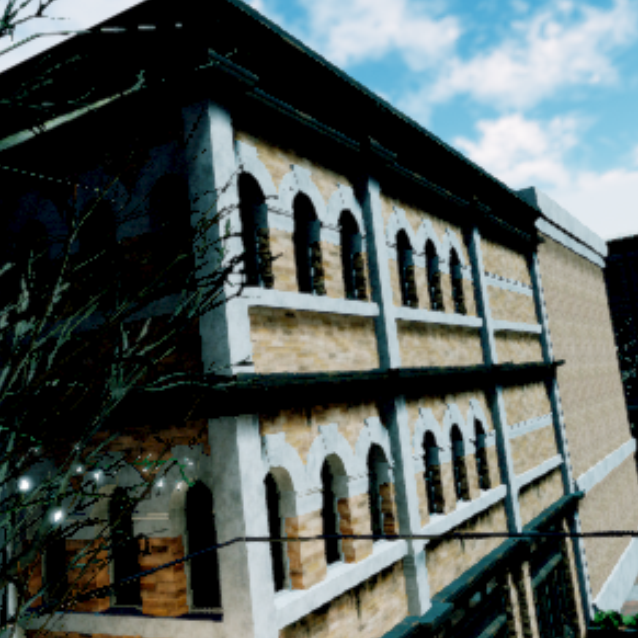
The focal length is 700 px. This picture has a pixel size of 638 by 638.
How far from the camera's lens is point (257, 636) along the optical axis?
5.75 meters

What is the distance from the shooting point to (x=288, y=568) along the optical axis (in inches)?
264

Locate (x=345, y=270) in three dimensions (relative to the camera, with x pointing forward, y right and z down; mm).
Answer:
(8600, 349, -621)

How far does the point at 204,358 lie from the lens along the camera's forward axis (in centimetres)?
613

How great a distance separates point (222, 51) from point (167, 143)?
1.05 m

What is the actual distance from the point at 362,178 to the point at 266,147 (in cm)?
195

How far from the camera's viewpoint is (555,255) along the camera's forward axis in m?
18.4

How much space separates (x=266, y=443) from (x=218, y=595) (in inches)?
53.6

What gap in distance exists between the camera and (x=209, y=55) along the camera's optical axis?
6.02 meters

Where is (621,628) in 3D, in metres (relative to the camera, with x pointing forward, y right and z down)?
(13.98, 6.08, 6.13)

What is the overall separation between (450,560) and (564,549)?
6.25 m

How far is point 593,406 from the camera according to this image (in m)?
19.2

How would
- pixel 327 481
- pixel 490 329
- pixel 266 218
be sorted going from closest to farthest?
pixel 266 218, pixel 327 481, pixel 490 329

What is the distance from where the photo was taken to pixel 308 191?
7724 millimetres

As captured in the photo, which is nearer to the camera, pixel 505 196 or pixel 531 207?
pixel 505 196

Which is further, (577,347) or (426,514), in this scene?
(577,347)

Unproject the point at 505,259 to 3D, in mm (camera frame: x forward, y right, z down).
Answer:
(14035, 3833, -1246)

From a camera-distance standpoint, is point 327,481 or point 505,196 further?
point 505,196

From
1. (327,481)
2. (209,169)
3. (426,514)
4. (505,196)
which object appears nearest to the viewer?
(209,169)

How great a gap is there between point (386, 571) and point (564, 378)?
10.4 metres

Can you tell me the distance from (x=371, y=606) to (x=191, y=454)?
9.20 feet

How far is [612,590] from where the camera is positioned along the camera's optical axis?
56.1ft

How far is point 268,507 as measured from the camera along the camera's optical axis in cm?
665
